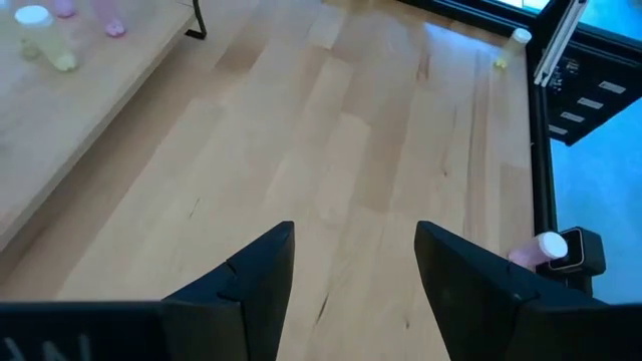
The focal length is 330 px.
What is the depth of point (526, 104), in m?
0.522
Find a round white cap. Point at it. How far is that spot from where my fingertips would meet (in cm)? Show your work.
Where the fingertips would meet: pixel (354, 240), depth ≈ 11.0 cm
Round white cap: pixel (554, 246), depth ≈ 32.9 cm
Forward = object depth − fingertip depth = 32.9 − 11.0 = 21.9 cm
Right of the fingertips ≈ 22.6 cm
Down from the fingertips ≈ 4.5 cm
Total distance = √(forward² + right² + down²) = √(21.9² + 22.6² + 4.5²) = 31.8 cm
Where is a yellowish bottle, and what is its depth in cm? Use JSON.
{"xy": [36, 21], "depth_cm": 30.5}
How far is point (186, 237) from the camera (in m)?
0.337
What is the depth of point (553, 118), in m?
0.698
